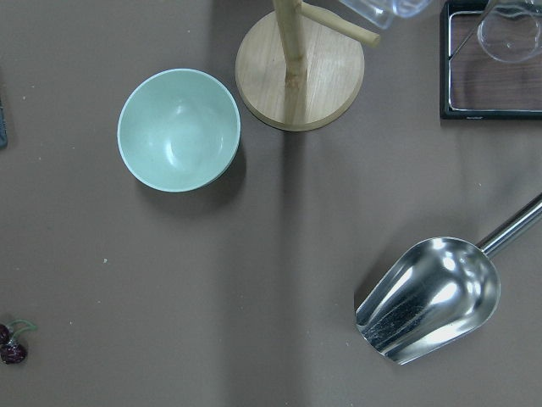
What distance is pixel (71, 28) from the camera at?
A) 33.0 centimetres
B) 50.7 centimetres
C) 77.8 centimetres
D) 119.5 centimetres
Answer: B
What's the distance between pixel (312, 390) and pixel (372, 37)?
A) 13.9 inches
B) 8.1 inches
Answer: A
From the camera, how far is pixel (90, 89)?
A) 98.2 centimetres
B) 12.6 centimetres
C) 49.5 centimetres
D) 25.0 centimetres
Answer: C
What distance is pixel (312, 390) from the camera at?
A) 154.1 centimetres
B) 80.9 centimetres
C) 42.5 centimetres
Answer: C
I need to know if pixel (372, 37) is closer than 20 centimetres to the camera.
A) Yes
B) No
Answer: B
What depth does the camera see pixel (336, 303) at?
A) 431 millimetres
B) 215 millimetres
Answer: A
